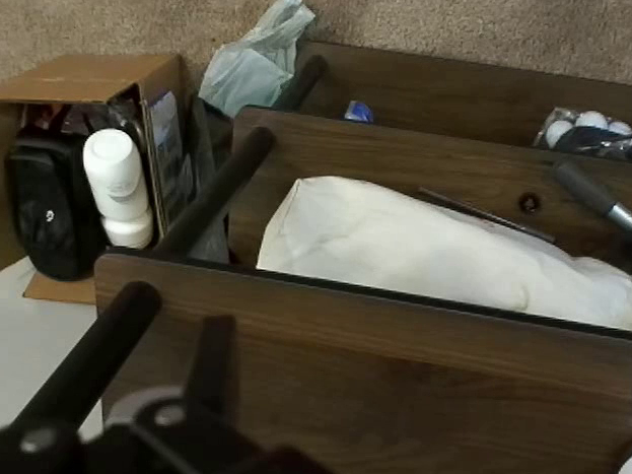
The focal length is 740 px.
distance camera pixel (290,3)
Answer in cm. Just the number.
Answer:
107.2
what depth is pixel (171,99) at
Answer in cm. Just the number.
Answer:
113.5
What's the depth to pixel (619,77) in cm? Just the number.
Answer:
107.6
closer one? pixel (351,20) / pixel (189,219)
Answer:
pixel (189,219)
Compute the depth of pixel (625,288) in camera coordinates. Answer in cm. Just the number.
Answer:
70.4
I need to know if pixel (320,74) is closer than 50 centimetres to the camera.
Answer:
no
